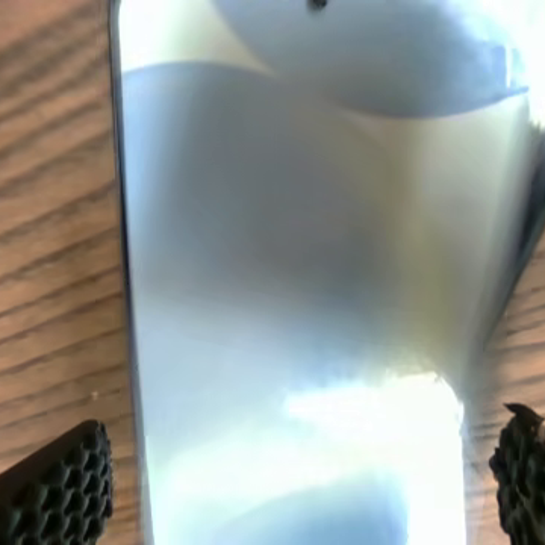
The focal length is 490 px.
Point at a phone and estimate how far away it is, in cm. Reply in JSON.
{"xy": [335, 123], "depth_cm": 9.7}
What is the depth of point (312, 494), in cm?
13.3
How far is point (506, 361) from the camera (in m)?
0.119
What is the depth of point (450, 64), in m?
0.093
